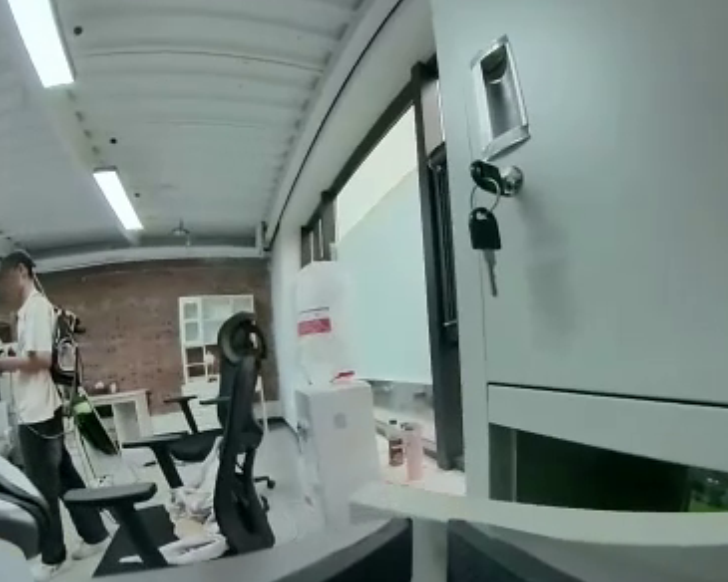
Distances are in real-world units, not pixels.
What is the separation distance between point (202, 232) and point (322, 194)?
2.140 m

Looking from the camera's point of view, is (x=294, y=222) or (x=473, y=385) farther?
(x=294, y=222)

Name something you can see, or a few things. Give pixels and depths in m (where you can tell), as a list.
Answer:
- person [36,395]
- key [485,228]: 0.173 m

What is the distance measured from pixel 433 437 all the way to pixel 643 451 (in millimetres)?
1499

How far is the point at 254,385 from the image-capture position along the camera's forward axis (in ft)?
2.803

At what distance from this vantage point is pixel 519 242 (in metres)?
0.184

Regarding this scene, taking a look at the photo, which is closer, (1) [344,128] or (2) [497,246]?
(2) [497,246]

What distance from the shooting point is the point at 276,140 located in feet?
9.302

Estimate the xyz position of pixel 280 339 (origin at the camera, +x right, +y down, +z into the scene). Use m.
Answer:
(-1.117, 0.613, 4.001)

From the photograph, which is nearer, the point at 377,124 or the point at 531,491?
the point at 531,491

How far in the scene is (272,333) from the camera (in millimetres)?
4481

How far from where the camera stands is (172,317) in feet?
13.419

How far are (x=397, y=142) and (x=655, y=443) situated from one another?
88.66 inches

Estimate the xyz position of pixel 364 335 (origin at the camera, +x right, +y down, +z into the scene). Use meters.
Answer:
(-0.005, 0.349, 2.386)

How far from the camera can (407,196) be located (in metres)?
1.835

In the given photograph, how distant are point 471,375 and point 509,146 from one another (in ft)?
0.564

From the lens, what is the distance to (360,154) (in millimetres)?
2563

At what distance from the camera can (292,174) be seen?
3.111 meters
